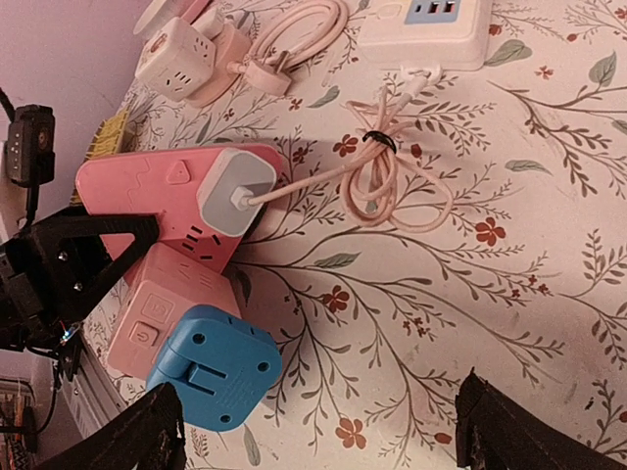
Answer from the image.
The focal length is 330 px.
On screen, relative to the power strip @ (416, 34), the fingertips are lower.
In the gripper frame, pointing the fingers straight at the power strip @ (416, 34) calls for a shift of 58 mm to the right and 121 mm up.
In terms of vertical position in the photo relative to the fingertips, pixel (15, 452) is further down.
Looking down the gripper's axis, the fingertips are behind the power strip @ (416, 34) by 133 mm.
